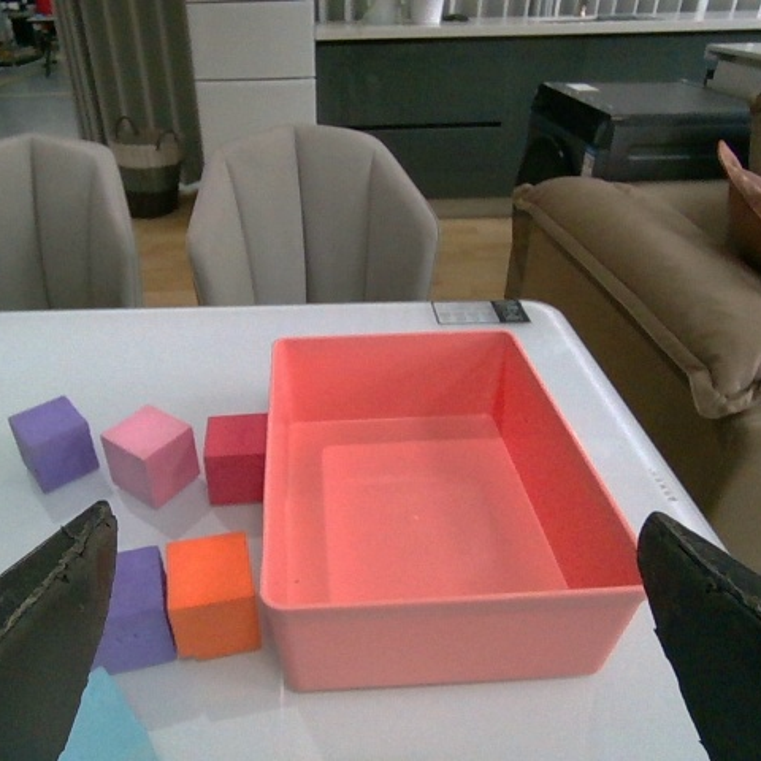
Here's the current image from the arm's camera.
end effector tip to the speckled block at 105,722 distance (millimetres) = 331
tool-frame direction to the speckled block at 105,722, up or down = down
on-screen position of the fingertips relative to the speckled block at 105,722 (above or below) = above
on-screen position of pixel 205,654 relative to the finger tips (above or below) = below
